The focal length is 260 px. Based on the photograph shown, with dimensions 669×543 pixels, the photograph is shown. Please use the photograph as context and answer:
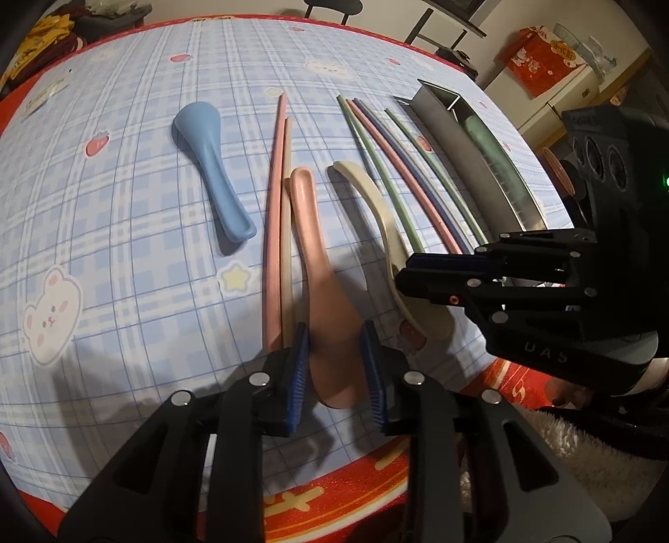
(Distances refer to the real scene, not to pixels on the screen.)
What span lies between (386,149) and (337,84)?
11.4 cm

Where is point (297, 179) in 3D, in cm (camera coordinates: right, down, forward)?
(-2.3, -5.6, 15.6)

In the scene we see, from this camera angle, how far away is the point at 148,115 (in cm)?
14.8

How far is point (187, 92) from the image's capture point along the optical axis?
0.169 metres

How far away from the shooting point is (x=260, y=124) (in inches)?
7.16

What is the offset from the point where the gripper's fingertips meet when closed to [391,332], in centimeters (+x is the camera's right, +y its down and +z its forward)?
(3.7, 0.6, 2.7)

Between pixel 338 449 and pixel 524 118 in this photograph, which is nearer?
pixel 338 449

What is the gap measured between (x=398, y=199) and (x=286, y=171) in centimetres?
9.0

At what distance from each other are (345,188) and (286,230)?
0.063 m

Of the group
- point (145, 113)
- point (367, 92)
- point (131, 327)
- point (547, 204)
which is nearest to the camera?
point (131, 327)

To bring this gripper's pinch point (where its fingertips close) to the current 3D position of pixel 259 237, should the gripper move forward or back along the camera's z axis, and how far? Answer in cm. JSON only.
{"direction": "forward", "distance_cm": 1.9}

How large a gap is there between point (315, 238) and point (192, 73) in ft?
0.769

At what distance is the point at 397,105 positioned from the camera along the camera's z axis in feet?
0.881

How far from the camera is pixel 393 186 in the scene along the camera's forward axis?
20.1 cm

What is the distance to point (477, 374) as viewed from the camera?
0.170m

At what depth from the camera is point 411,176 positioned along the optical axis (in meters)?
0.214

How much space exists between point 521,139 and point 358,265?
25.28 inches

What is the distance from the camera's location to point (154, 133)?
0.477ft

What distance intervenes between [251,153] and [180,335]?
0.132 m

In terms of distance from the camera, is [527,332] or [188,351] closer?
[527,332]

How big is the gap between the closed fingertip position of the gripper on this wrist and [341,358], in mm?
13

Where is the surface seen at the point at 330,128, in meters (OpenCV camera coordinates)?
(-0.004, -0.124, 0.206)

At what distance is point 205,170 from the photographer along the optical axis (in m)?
0.146

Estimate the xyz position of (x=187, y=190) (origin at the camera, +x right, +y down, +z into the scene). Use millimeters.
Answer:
(-95, -50, 142)

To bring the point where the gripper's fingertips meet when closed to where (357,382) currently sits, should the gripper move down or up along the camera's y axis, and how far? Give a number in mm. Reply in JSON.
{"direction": "down", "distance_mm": 27}

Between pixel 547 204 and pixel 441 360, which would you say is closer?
pixel 441 360

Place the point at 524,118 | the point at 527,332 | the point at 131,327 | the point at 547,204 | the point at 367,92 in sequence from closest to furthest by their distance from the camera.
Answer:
the point at 527,332, the point at 131,327, the point at 367,92, the point at 547,204, the point at 524,118
